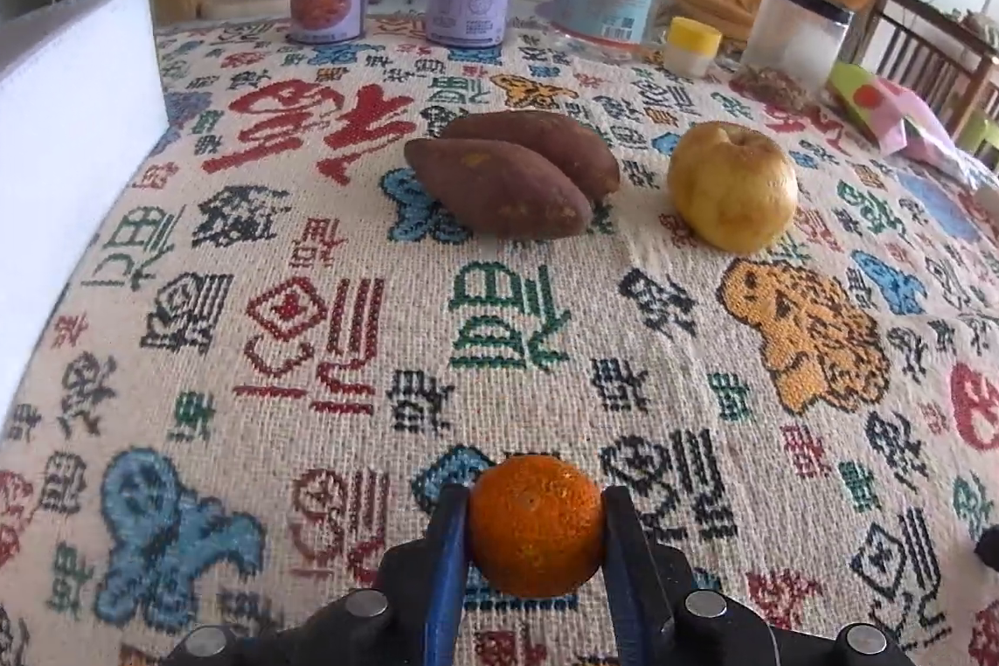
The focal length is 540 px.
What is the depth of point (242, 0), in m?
1.763
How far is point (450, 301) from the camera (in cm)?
19.8
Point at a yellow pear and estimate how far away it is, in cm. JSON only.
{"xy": [731, 185], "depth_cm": 21.4}
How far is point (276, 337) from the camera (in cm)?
17.4
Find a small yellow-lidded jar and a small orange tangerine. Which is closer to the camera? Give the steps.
Small yellow-lidded jar: pixel (693, 45), depth ~ 38.1 cm
Small orange tangerine: pixel (535, 526), depth ~ 10.3 cm
Depths: 10.3 < 38.1
Answer: small orange tangerine
